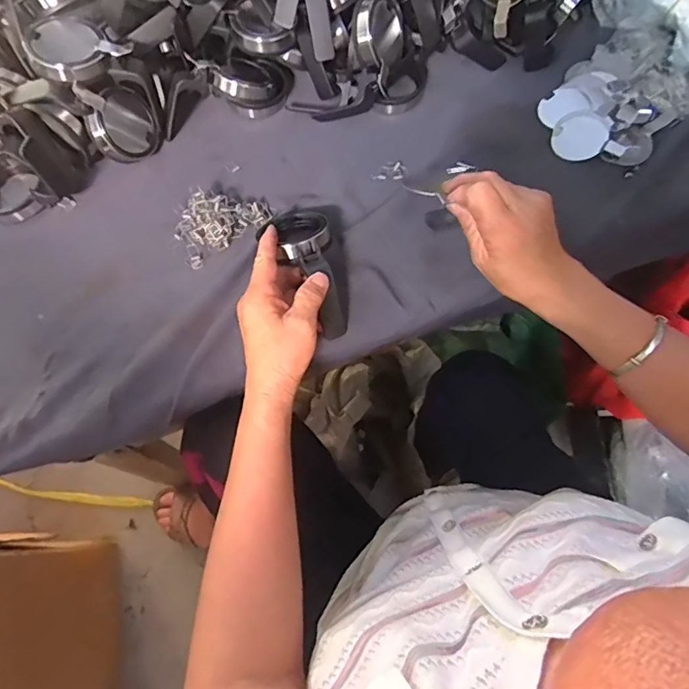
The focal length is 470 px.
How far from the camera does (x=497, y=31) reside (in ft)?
1.645

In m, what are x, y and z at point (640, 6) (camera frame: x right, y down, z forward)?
(0.348, -0.399, 0.558)

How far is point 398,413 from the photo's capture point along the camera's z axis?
769 mm

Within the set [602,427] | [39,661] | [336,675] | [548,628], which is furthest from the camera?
[602,427]

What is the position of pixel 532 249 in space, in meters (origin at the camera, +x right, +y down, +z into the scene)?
(0.142, -0.072, 0.359)

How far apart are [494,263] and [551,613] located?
0.793ft

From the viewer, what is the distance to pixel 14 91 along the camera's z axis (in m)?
0.477

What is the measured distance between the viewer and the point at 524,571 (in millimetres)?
286

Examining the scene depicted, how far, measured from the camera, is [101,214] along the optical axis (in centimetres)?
49.3

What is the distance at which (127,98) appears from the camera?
1.626ft

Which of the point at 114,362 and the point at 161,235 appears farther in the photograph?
the point at 161,235

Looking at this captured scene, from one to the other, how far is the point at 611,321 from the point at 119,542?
0.841 metres

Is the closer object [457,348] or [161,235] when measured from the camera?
[161,235]

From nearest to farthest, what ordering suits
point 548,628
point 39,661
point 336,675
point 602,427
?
point 548,628
point 336,675
point 39,661
point 602,427

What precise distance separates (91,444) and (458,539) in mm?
318

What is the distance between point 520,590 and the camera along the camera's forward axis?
273mm

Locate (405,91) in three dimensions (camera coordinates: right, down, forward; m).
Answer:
(0.072, -0.296, 0.552)

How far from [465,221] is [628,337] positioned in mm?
163

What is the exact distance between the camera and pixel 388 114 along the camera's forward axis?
55.0 centimetres

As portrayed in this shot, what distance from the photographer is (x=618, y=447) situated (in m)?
0.749

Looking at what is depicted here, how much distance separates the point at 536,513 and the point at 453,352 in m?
0.480

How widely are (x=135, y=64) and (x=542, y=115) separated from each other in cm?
43.8

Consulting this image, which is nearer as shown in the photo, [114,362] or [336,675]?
[336,675]
